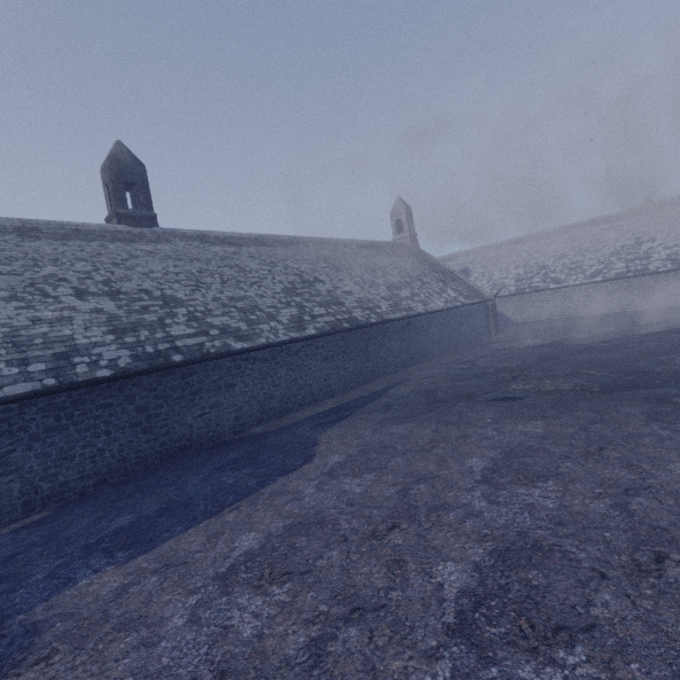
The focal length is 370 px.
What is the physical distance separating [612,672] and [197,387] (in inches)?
437

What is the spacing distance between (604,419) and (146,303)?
46.4 feet

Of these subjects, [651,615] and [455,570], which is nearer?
[651,615]

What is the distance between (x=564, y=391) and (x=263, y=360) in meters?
10.2

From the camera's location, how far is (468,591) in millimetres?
4412

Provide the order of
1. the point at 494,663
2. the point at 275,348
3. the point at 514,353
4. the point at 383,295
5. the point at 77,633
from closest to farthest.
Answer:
1. the point at 494,663
2. the point at 77,633
3. the point at 275,348
4. the point at 514,353
5. the point at 383,295

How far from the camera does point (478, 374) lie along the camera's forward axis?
16.0m

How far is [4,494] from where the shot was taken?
27.3ft

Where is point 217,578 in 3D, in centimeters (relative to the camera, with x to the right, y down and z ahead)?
(-178, 346, 536)

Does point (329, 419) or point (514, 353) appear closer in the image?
point (329, 419)

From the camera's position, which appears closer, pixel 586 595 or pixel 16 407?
pixel 586 595

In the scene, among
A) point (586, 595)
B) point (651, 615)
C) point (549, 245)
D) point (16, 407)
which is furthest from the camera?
point (549, 245)

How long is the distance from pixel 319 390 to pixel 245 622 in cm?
1122

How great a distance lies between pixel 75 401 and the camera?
941 centimetres

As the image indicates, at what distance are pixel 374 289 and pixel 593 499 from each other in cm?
1702

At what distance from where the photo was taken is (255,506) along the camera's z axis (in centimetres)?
736

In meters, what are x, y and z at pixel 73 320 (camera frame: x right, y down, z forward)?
(-7.94, -0.59, 10.88)

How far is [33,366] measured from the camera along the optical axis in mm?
9214

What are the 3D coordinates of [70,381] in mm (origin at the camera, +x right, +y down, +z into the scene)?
(-6835, 1041, 9266)

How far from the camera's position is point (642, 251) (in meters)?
31.2

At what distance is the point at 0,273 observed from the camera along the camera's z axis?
11.3 meters

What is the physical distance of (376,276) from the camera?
23.6 m

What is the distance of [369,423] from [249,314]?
671cm
